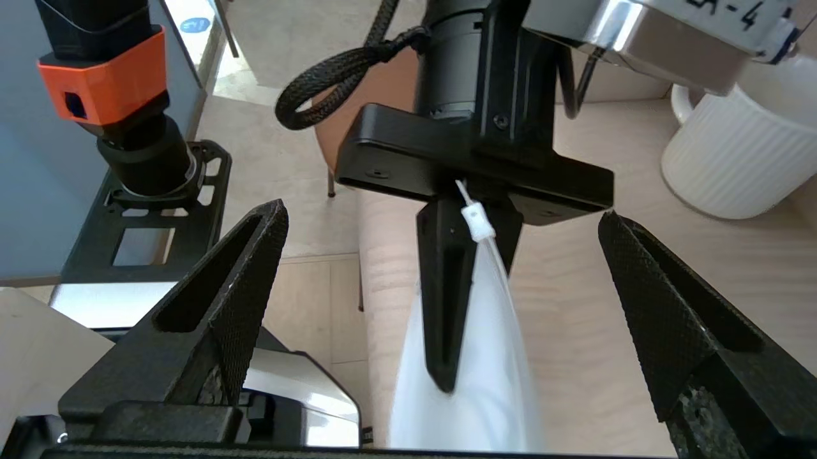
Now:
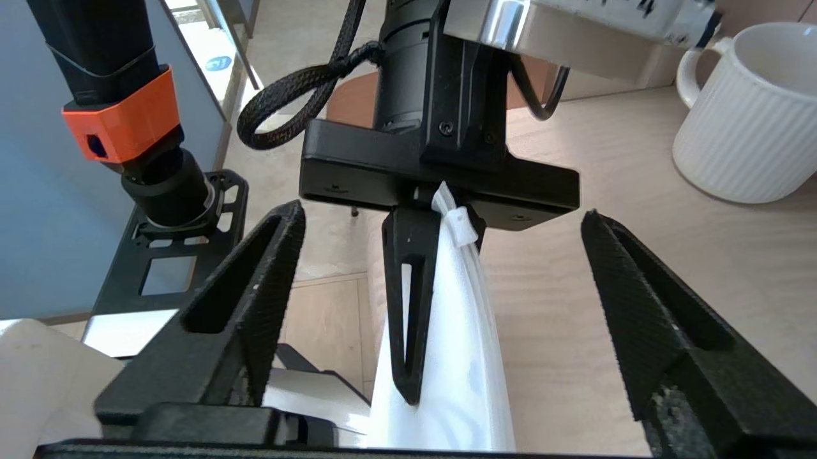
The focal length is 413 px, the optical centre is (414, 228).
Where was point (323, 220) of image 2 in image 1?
[298, 198]
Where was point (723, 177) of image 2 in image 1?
[708, 192]
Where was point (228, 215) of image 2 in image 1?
[210, 189]
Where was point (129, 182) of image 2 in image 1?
[106, 146]
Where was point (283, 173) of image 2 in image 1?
[259, 148]
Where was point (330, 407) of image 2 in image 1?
[299, 387]
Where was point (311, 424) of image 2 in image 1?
[279, 404]
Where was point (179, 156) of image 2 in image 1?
[162, 123]
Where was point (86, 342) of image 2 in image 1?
[52, 311]
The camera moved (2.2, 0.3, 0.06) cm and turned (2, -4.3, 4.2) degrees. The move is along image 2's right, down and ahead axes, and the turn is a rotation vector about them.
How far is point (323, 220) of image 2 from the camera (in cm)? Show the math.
Match in image 1: (298, 198)
Lens distortion: small
Without the rotation = (298, 198) rotated by (-2, 4.3, -4.2) degrees = (330, 220)
Parallax in x = 330 − 323 = 7 px, too small to triangulate
Estimated depth ≈ 135.6 cm
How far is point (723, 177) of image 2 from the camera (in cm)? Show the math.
Match in image 1: (708, 192)
Lens distortion: small
Without the rotation = (708, 192) rotated by (-2, 4.3, -4.2) degrees = (753, 181)
Parallax in x = 753 − 723 = 30 px
Pixels from centre = 753 − 414 = 339 px
Depth = (focal length × move right − pixels from centre × move ahead) / parallax = (413 × 2.2 − 339 × 0.06) / 30 = (908.6 − 20.34) / 30 = 888.26 / 30 = 29.6 cm
